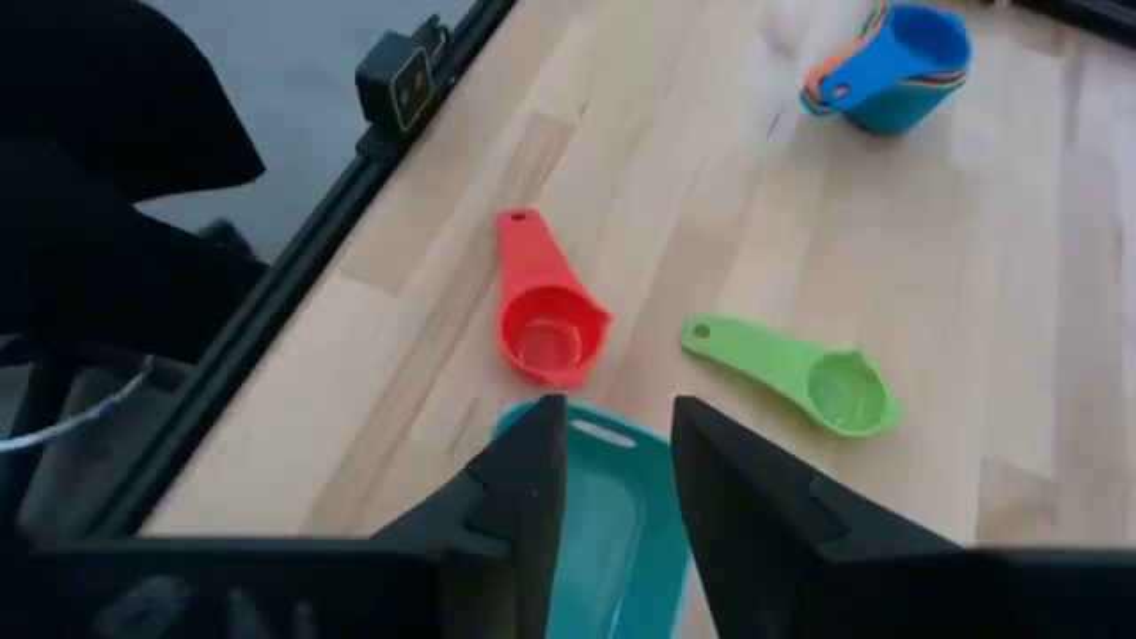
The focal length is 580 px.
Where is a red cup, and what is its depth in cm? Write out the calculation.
Position in the image: (540, 320)
Endpoints: (494, 331), (576, 275)
Apparent span = sqrt((576 - 494)^2 + (331 - 275)^2) = 99 px
Physical span: about 6.0 cm
Depth = focal length * physical span / apparent span = 580 * 6.0 / 99 = 35.2 cm
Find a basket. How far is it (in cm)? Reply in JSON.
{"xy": [595, 531], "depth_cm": 31.1}
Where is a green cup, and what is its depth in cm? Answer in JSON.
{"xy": [808, 377], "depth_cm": 35.5}
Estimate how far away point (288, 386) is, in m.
0.33
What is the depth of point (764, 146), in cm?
45.6
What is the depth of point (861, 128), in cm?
47.9
